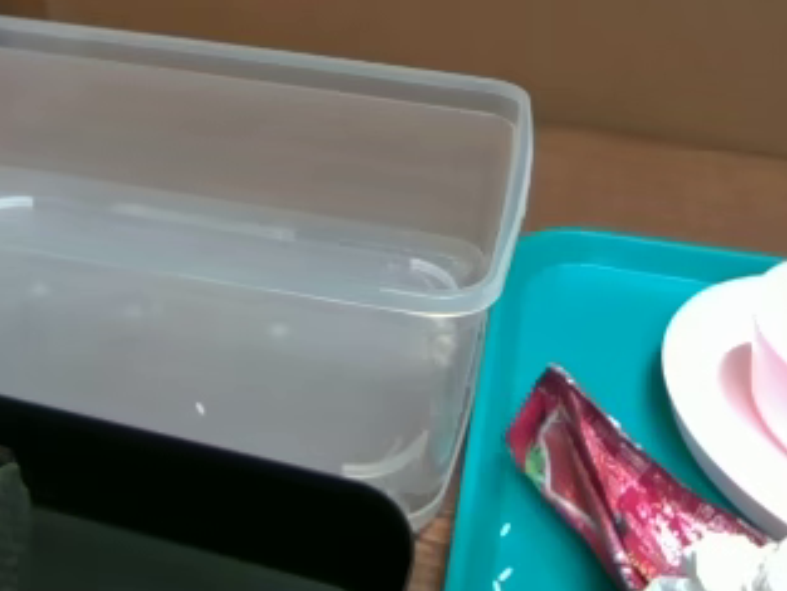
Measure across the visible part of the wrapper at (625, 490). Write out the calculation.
Physical span: about 3.6 cm
Endpoints: (584, 540), (652, 459)
Apparent span = sqrt((652 - 584)^2 + (540 - 459)^2) = 106 px
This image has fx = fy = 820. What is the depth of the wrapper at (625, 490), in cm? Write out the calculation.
Depth = focal length * physical span / apparent span = 820 * 3.6 / 106 = 27.8 cm
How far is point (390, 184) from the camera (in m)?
0.414
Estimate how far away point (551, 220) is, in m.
0.497
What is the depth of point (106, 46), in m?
0.398
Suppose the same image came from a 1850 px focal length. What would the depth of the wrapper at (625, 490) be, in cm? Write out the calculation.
Depth = focal length * physical span / apparent span = 1850 * 3.6 / 106 = 62.8 cm
